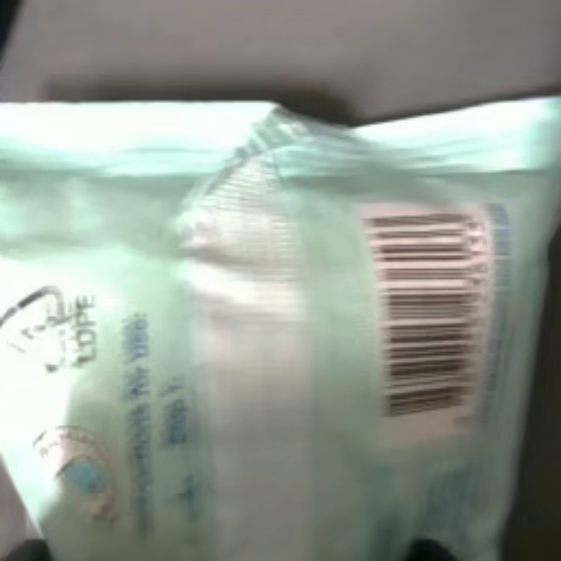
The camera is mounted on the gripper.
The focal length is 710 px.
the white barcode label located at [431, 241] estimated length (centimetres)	3
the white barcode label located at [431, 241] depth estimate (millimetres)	83
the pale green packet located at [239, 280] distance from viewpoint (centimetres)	8
